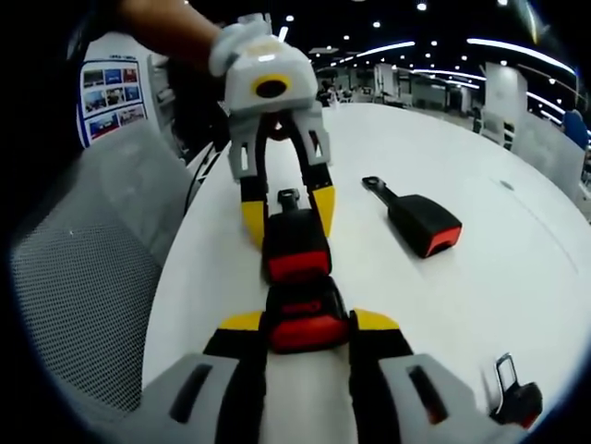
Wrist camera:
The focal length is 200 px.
Depth of pixel (392, 287) from the viewer? A rough figure will do.

14 centimeters

Tell me how far into the scene pixel (214, 202) sits, measured from the camera. A rough figure will do.

27 centimeters

What's the depth of pixel (235, 102) in this frame? A rough figure will do.

13 centimeters

